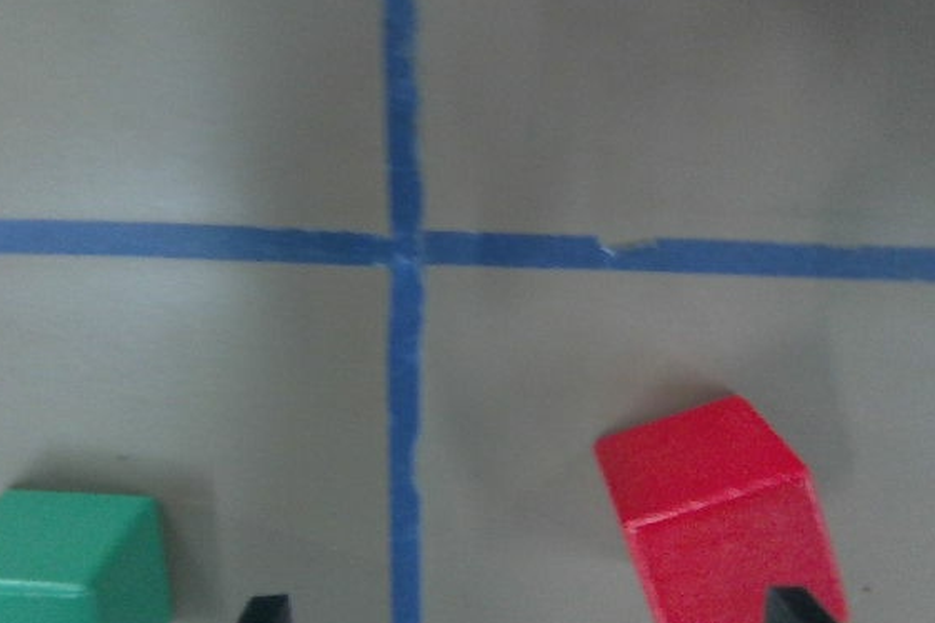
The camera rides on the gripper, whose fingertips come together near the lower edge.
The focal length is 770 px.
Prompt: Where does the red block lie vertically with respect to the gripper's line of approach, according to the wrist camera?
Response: up by 1.1 cm

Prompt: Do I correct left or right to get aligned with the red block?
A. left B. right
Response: B

